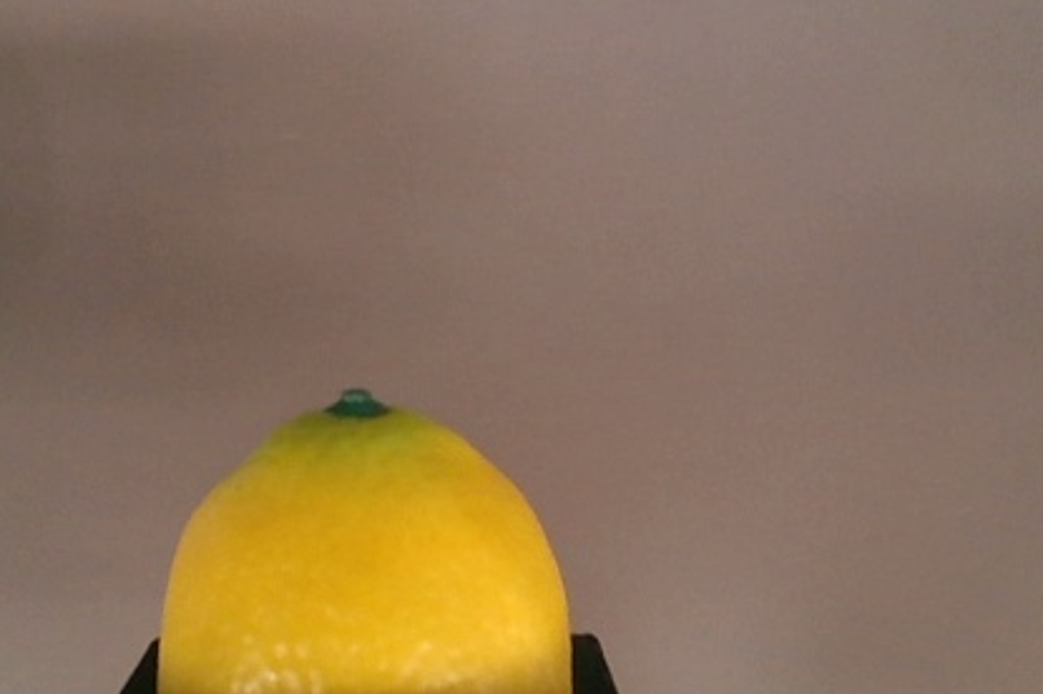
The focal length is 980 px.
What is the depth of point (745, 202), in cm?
46.0
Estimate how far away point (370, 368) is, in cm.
49.1
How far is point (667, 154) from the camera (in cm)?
45.0
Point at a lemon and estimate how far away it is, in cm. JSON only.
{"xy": [368, 639], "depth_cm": 11.8}
